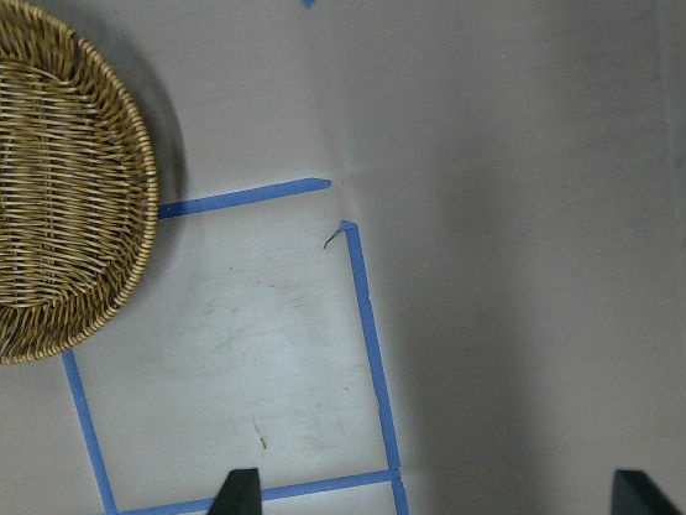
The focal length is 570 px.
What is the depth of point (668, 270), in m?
0.431
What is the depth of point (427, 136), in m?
0.417
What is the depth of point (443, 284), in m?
0.435
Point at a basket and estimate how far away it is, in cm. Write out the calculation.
Location: (52, 175)
Edge pixels: (68, 26), (68, 348)
Size in the image = 348 - 26 = 322 px
True size ≈ 21.6 cm
Depth = focal length * true size / size in the image = 570 * 21.6 / 322 = 38.2 cm
